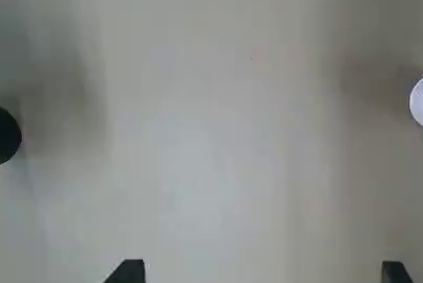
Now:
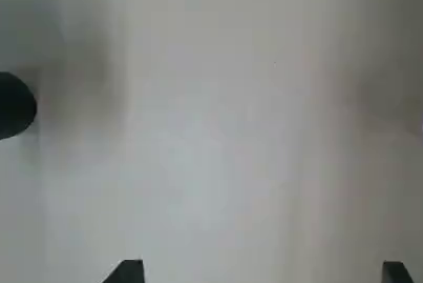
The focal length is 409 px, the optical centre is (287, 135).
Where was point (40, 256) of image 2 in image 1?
[43, 279]
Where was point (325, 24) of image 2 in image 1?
[298, 15]
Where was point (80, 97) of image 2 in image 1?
[63, 117]
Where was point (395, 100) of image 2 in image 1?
[377, 83]
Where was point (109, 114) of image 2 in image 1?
[94, 130]
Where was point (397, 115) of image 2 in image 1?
[381, 97]
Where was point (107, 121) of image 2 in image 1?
[93, 138]
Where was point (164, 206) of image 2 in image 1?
[160, 216]
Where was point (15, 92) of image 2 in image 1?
out of view
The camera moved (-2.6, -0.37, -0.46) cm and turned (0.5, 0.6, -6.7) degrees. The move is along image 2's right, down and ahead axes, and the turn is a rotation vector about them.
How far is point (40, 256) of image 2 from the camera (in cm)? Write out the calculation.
In image 1: (43, 279)
Lens distortion: small
Without the rotation = (43, 279) rotated by (-0.5, -0.6, 6.7) degrees = (21, 254)
Parallax in x = 21 - 40 = -19 px
Pixels from centre = 21 - 287 = -266 px
Depth = (focal length · move right - pixels from centre · move ahead) / parallax = (409 · (-2.6) - (-266) · (-0.46)) / (-19) = (-1063.4 - 122.36) / (-19) = -1185.76 / (-19) = 62.4 cm
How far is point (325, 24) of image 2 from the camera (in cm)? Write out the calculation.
In image 1: (298, 15)
Lens distortion: small
Without the rotation = (298, 15) rotated by (-0.5, -0.6, 6.7) degrees = (307, 21)
Parallax in x = 307 - 325 = -18 px
Pixels from centre = 307 - 287 = 20 px
Depth = (focal length · move right - pixels from centre · move ahead) / parallax = (409 · (-2.6) - 20 · (-0.46)) / (-18) = (-1063.4 - (-9.2)) / (-18) = -1054.2 / (-18) = 58.6 cm
